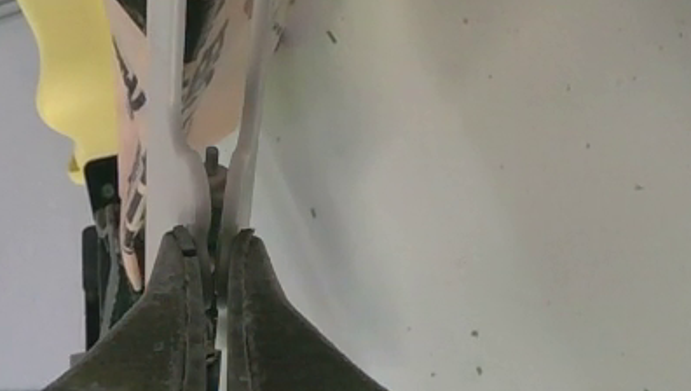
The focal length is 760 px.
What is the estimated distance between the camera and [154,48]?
0.453 ft

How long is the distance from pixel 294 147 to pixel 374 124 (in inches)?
6.68

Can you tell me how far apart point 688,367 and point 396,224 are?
19.0 cm

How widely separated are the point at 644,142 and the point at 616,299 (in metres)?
0.060

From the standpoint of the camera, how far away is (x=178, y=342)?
3.51 inches

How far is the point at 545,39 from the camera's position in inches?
8.56

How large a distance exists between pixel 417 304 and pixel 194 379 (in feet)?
1.120

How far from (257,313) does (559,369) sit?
214mm

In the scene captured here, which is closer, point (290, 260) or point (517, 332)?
point (517, 332)

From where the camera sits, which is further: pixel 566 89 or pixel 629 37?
pixel 566 89

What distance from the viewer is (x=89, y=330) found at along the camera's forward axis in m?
0.382

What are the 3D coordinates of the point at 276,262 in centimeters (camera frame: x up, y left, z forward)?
(-6.9, 7.4, 77.9)

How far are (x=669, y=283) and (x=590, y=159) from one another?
0.038 m

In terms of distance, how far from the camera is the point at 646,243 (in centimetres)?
21.5

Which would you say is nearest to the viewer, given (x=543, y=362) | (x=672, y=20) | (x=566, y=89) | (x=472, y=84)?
(x=672, y=20)

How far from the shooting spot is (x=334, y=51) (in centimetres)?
37.7

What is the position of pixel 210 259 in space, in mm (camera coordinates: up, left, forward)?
(-11, 23, 127)

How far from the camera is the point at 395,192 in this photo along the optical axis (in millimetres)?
376

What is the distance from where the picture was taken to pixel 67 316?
909 millimetres

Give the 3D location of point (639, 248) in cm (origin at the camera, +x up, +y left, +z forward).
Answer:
(-1.4, -7.8, 21.8)

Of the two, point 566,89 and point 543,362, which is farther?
point 543,362

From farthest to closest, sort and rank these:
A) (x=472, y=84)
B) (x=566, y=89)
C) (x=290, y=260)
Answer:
(x=290, y=260) → (x=472, y=84) → (x=566, y=89)

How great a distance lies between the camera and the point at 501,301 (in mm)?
313
